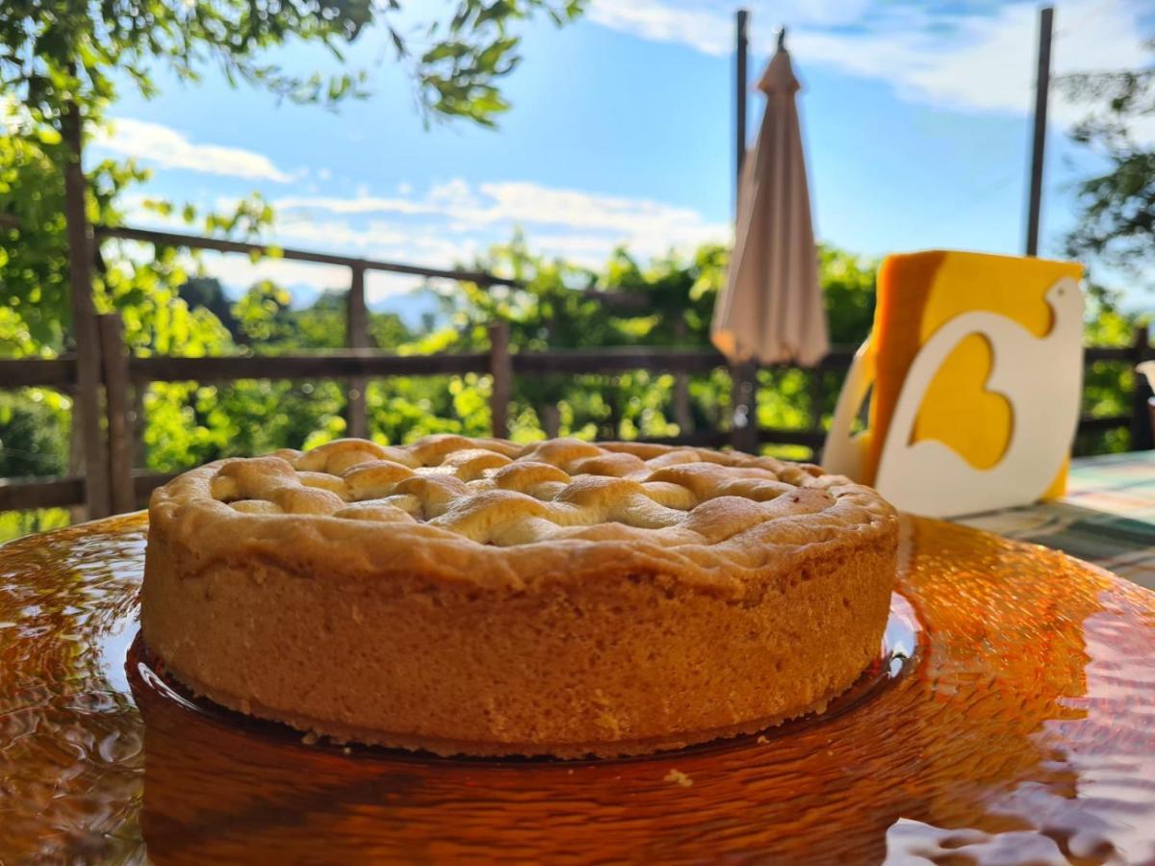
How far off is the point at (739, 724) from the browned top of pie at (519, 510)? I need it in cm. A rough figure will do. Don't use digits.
Ten centimetres
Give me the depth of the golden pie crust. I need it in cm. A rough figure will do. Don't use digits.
Thirty-eight centimetres
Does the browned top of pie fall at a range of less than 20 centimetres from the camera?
No
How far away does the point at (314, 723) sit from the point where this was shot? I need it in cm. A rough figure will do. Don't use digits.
Thirty-nine centimetres
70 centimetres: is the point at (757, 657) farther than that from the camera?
No
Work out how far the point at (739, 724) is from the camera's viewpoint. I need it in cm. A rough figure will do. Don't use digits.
Forty centimetres
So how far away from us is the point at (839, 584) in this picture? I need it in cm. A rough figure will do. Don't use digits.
Forty-one centimetres
